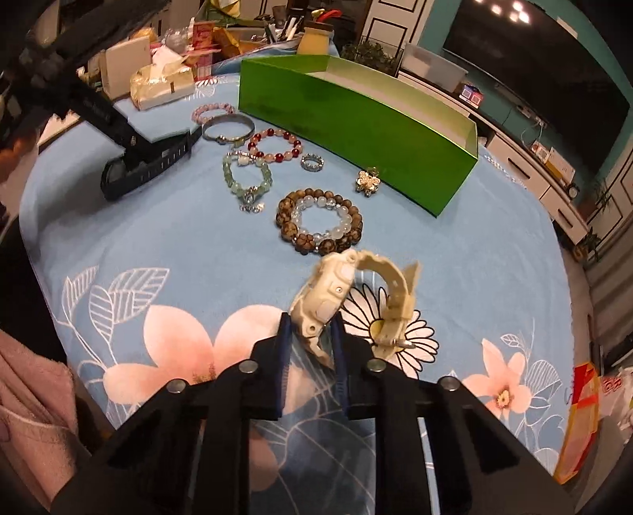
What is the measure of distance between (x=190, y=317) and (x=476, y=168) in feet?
1.48

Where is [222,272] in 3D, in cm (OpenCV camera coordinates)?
(-5.4, 0.9, 13.9)

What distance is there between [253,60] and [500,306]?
0.38 meters

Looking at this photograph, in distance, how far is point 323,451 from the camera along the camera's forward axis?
9.3 centimetres

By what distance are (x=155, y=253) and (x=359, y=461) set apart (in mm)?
172

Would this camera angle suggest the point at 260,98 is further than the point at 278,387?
Yes

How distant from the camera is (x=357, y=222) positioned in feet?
0.58

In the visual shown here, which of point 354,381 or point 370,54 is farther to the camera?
point 370,54

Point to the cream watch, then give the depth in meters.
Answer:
(328, 293), 0.111 meters

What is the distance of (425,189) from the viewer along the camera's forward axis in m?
0.20

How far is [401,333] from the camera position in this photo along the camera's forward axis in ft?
0.41

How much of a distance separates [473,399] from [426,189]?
0.625ft

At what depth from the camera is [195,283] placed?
131 millimetres

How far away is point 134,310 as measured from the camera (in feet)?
0.37

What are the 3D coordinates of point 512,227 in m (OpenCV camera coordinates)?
(0.278, -0.041, 0.255)

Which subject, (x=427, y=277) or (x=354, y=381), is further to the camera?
(x=427, y=277)

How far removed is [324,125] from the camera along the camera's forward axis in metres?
0.22

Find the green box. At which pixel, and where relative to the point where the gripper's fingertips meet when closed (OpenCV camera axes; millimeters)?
(356, 119), offset (39, -163, 67)

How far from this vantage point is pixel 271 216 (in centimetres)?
17.2
